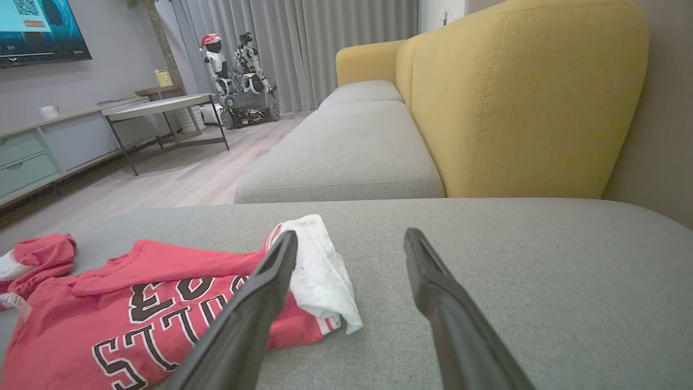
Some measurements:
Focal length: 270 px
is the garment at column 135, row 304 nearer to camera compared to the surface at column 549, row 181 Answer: yes
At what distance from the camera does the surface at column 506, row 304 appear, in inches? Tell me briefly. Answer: From where the picture was taken, the surface at column 506, row 304 is about 10.2in away.
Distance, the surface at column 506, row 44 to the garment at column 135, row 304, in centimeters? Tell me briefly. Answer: From the surface at column 506, row 44 to the garment at column 135, row 304 it is 66.0cm.
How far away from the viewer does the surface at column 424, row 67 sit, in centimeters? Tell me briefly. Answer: The estimated depth of the surface at column 424, row 67 from the camera is 101.9cm.
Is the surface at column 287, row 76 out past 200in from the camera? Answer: no
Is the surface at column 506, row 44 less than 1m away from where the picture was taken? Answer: yes
